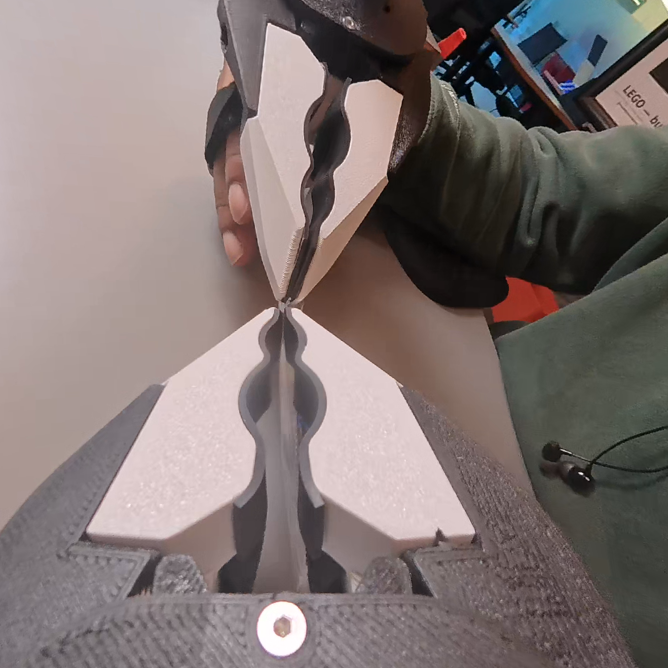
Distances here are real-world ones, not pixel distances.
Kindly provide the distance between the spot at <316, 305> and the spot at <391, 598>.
0.21 meters.

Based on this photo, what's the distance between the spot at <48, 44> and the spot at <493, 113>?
4.83 meters.

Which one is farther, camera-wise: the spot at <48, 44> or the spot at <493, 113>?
The spot at <493, 113>.

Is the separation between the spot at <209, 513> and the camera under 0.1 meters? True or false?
True.

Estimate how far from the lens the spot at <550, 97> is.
3.02 meters.

